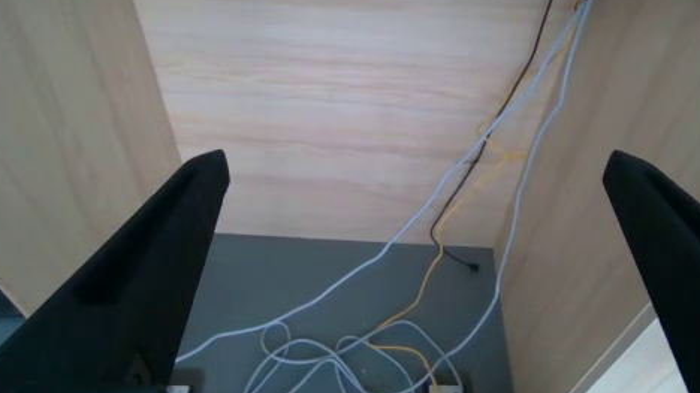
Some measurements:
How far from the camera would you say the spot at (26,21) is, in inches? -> I'd estimate 24.9in.
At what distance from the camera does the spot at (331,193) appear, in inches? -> About 46.1in from the camera.
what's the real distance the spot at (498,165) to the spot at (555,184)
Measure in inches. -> Around 7.3in, point to point.
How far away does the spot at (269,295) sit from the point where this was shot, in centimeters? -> It's 118.2cm away.
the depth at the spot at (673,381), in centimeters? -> It's 70.7cm away.
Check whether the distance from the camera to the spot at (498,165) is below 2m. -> Yep.
